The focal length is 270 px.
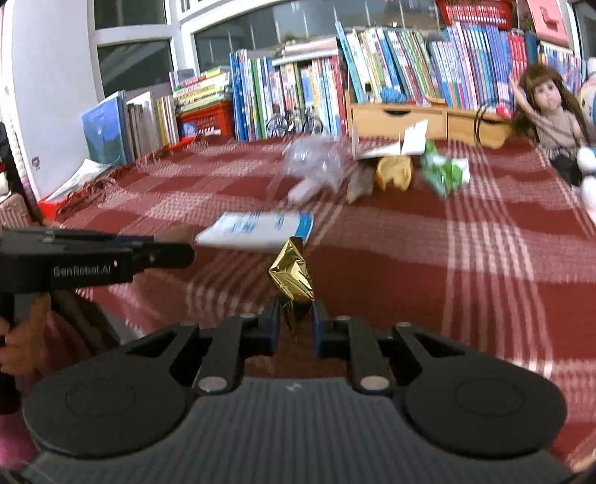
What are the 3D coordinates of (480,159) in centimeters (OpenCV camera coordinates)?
(35.5, -14.7, 42.7)

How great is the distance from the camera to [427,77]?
22.66 inches

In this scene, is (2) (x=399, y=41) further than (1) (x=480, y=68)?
Yes

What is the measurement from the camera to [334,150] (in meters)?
0.377

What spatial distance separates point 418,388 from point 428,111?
689 mm

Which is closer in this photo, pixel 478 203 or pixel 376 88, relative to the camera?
pixel 478 203

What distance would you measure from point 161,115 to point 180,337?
934mm

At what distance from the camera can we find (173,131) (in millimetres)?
838

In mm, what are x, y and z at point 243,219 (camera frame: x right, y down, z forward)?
(-58, -20, 317)

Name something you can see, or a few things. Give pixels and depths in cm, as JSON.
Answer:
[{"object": "crumpled gold foil wrapper", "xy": [292, 273], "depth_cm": 13.8}]

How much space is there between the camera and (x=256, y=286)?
0.217 m

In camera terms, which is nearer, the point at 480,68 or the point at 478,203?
the point at 478,203

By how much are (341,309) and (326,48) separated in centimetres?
71.8

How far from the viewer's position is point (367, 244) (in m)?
0.247

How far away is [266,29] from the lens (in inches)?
34.79

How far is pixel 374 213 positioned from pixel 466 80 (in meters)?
0.522

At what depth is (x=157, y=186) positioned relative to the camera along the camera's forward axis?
20.01 inches

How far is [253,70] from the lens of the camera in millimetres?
718
